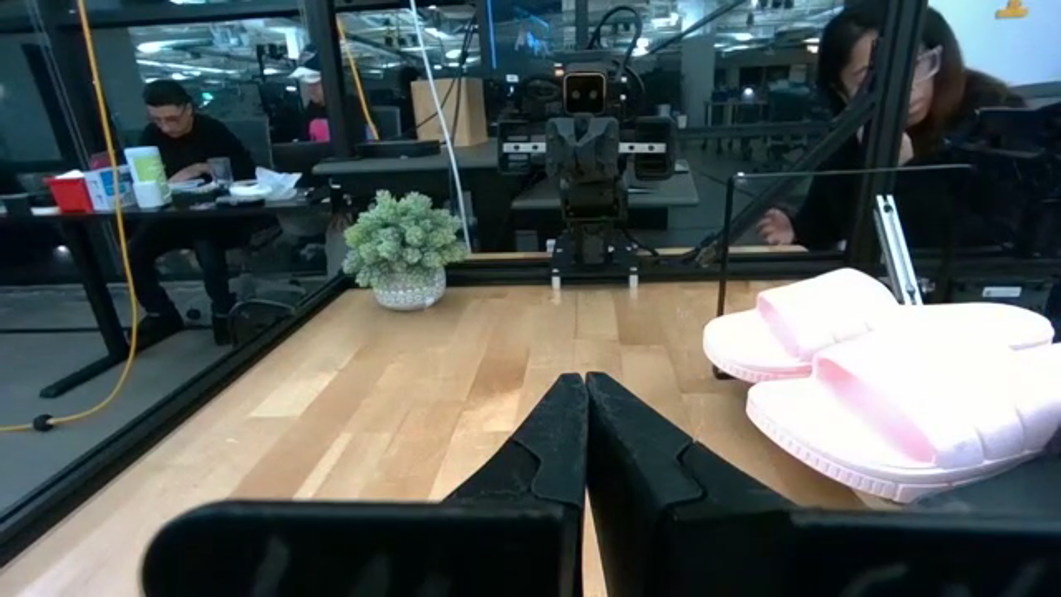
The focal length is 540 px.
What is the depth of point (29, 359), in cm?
276.7
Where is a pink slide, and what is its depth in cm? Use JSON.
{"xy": [813, 314], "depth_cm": 38.0}
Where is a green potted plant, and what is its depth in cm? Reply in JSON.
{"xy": [403, 242], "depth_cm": 63.1}
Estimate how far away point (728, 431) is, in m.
0.414
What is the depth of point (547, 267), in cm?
79.5
